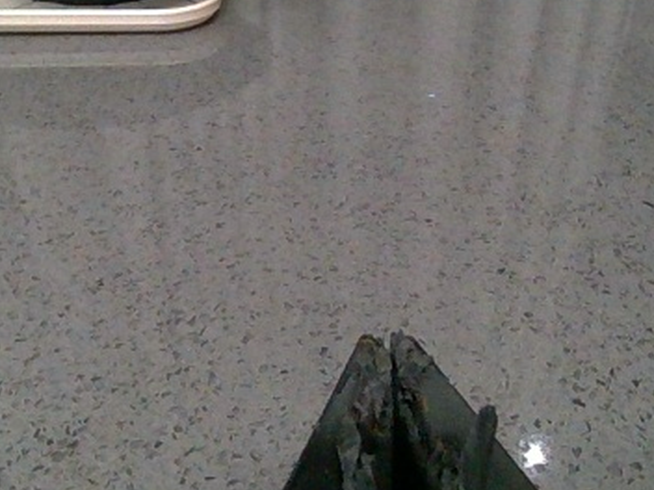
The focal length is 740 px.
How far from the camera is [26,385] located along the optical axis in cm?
19.4

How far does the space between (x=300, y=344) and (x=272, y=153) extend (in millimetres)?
114

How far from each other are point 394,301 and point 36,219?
129 millimetres

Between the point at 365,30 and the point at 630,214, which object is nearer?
the point at 630,214

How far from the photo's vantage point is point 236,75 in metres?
0.369

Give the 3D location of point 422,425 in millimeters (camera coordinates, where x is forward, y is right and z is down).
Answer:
(81, 10, 19)

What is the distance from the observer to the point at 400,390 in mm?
87

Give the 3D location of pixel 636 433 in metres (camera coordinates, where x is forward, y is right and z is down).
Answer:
(0.186, 0.076, 0.046)

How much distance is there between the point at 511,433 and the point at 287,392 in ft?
0.186

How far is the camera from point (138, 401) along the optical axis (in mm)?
190

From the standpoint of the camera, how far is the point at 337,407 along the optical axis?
0.083 meters

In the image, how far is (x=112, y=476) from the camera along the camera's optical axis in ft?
0.565

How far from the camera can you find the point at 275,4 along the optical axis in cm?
46.0

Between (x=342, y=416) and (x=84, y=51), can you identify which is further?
(x=84, y=51)

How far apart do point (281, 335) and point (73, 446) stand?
6.2cm

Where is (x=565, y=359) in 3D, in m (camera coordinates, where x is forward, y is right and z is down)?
(0.206, 0.065, 0.031)

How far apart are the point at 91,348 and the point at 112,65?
0.695 feet

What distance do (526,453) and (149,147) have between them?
19.5cm

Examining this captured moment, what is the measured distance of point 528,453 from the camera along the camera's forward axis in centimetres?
18.0

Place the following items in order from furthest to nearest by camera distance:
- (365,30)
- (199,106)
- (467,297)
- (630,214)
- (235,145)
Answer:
(365,30) > (199,106) > (235,145) > (630,214) > (467,297)

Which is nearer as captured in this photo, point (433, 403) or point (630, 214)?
point (433, 403)

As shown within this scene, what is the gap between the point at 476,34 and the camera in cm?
42.2

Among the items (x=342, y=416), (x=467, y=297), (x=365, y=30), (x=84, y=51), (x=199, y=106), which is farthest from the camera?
(x=365, y=30)
